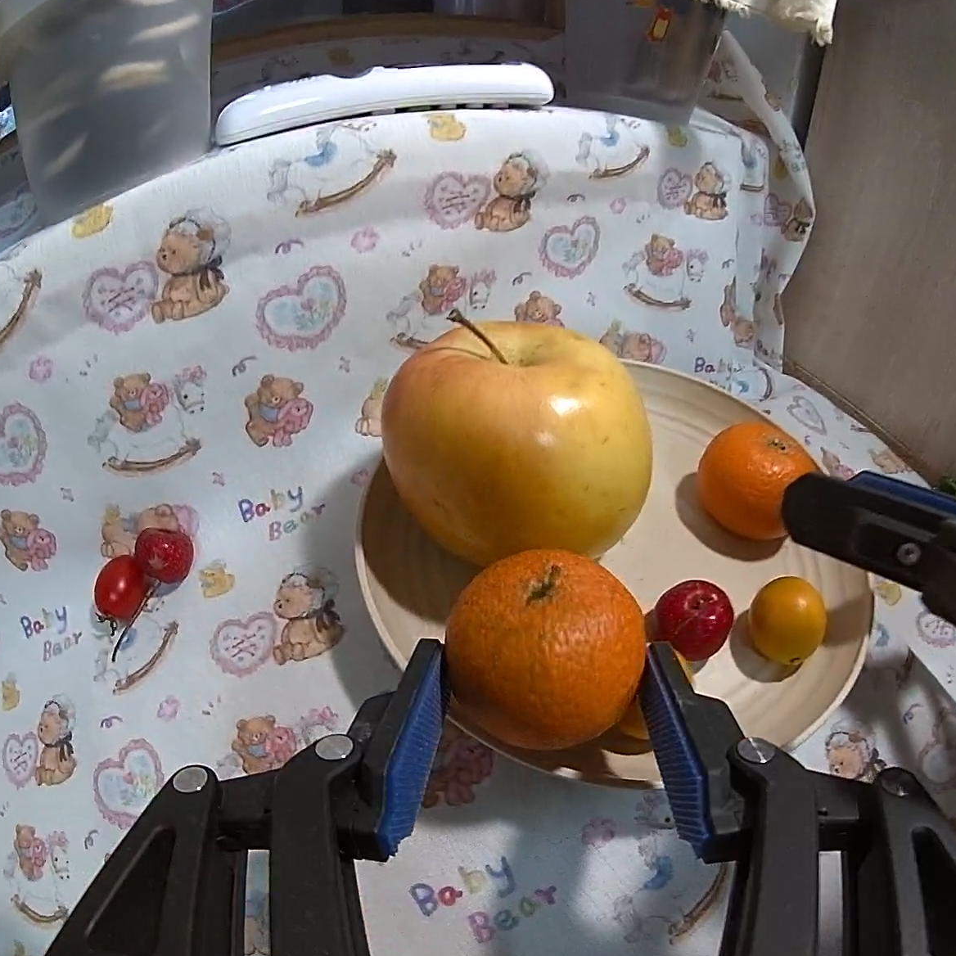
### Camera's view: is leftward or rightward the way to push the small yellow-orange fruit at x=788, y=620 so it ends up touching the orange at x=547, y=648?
leftward

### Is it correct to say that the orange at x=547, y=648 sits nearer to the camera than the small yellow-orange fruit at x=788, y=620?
yes

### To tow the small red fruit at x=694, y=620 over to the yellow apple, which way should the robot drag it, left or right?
left

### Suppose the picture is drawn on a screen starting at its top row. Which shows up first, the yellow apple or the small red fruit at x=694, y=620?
the yellow apple

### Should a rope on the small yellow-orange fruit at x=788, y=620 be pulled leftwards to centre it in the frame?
yes

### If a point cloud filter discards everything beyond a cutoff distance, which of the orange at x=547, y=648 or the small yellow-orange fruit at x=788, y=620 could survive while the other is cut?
the orange

